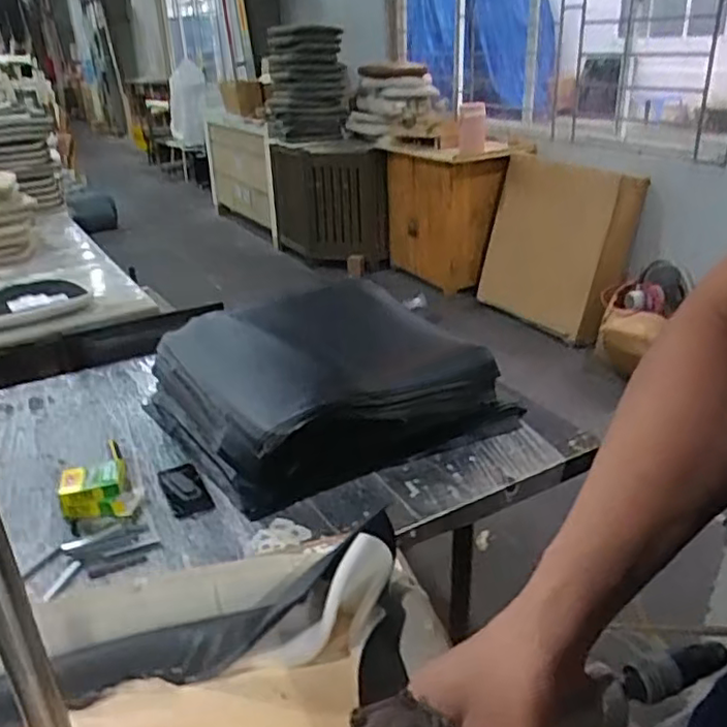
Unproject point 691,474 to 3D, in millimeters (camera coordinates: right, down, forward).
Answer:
(190, 64, 388)

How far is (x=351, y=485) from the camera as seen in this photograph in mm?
1364

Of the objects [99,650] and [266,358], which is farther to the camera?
[266,358]

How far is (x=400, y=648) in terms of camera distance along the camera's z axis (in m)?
0.594

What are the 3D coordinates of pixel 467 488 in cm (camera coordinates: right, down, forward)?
(20.8, 25.2, 134.1)

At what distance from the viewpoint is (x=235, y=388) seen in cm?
137.1

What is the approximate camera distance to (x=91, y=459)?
1.498m

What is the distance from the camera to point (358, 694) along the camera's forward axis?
559 mm

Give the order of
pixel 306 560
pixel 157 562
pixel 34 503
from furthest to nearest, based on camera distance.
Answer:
pixel 34 503 > pixel 157 562 > pixel 306 560

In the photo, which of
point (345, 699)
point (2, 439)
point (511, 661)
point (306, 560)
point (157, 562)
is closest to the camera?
point (511, 661)

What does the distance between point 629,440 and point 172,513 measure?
106.8 cm

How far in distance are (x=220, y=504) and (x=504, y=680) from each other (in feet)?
3.285

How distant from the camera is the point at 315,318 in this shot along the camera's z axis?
1.646 metres

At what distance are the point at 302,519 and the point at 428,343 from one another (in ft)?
1.722

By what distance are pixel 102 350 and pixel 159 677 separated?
1738 millimetres

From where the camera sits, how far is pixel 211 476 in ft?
4.622

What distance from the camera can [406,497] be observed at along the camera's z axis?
1305mm

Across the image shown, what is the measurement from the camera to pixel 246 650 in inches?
22.91

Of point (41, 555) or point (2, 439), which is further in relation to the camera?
point (2, 439)

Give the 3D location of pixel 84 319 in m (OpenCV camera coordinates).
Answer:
(-1.073, -0.169, 2.567)

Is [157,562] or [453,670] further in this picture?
[157,562]

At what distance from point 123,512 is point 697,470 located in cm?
115.8

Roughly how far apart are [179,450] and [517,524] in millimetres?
1183
